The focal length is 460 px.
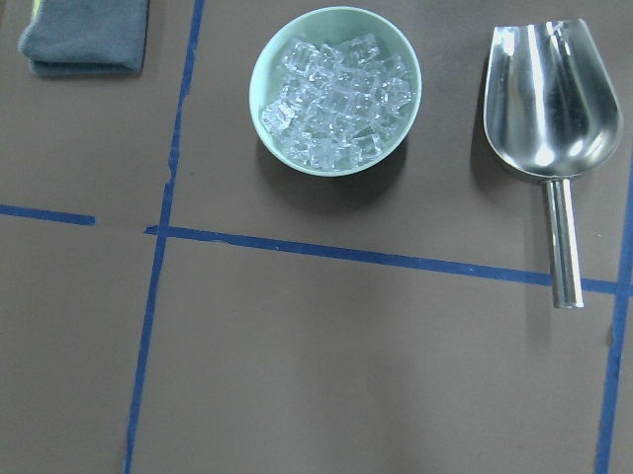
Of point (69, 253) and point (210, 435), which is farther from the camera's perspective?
point (69, 253)

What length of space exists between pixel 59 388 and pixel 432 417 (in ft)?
1.152

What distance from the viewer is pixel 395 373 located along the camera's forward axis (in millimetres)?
391

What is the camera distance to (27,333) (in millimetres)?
451

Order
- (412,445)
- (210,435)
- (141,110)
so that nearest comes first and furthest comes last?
1. (412,445)
2. (210,435)
3. (141,110)

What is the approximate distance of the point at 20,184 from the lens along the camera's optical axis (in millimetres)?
462

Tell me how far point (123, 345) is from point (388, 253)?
264 mm

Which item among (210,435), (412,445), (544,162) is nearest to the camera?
(544,162)

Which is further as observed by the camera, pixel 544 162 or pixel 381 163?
pixel 381 163

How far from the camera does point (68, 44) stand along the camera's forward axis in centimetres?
43.9

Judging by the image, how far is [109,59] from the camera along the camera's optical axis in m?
0.430

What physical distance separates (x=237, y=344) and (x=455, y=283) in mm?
200

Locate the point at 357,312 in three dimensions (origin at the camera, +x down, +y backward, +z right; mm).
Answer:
(68, -400, 35)

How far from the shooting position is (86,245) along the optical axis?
0.446 m

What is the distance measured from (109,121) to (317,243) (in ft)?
0.790

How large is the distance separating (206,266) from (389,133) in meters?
0.204

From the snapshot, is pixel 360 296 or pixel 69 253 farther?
pixel 69 253

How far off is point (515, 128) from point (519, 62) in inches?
2.23

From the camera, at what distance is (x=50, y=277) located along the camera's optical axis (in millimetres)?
451

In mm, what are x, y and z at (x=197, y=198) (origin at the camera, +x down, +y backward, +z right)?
(-34, -430, -113)

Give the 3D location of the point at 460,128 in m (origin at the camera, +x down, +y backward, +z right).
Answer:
(-0.092, -0.395, 0.123)

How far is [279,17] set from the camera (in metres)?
0.427

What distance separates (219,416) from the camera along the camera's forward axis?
41.4 cm
